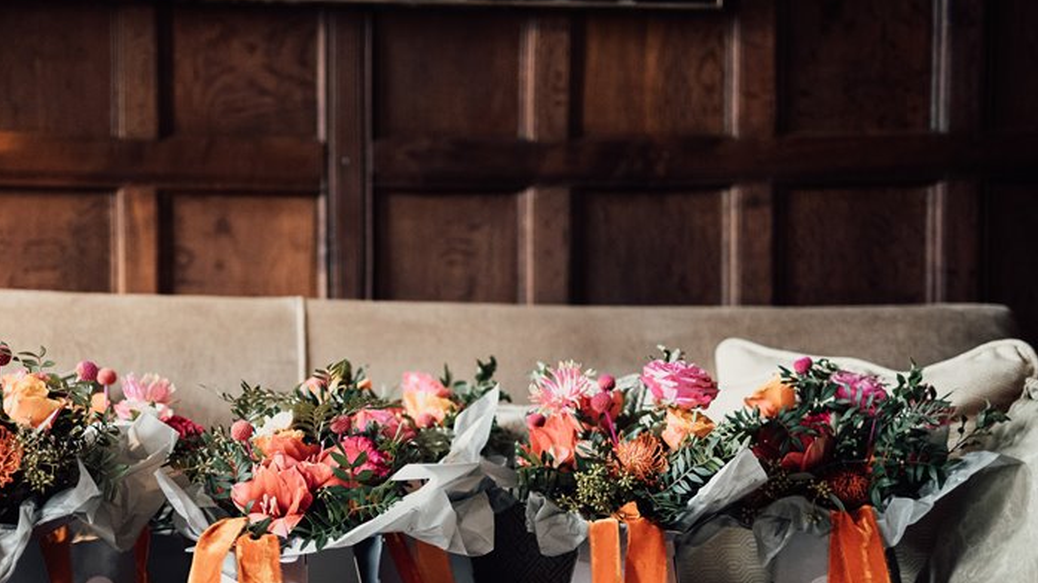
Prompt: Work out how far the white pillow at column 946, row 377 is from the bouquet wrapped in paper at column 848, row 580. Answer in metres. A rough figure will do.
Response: Around 0.4 metres

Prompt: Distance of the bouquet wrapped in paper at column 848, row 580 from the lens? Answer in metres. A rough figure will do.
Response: Around 1.7 metres

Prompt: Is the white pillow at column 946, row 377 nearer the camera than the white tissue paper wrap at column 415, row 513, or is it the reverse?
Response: The white tissue paper wrap

